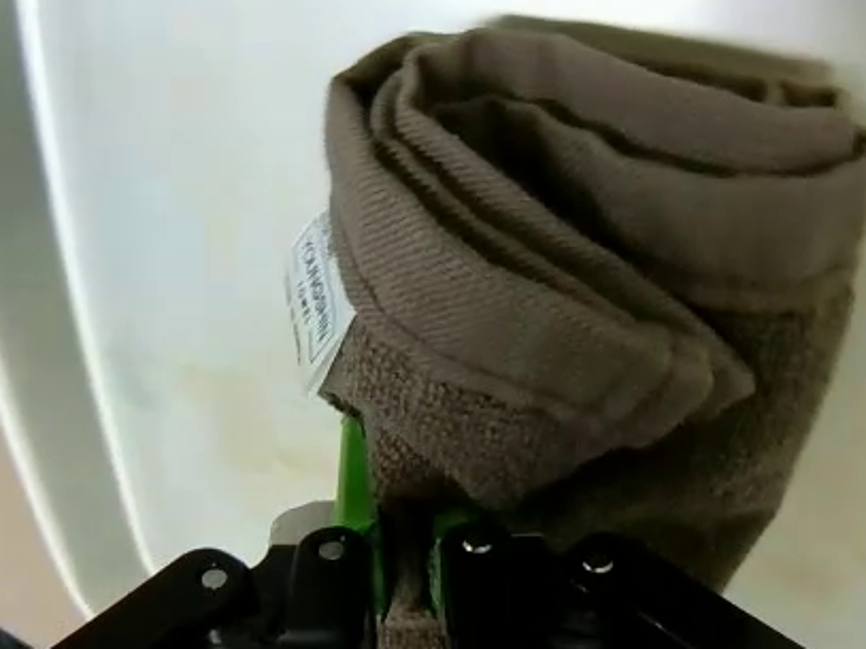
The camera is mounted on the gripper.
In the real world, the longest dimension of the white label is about 23 mm.
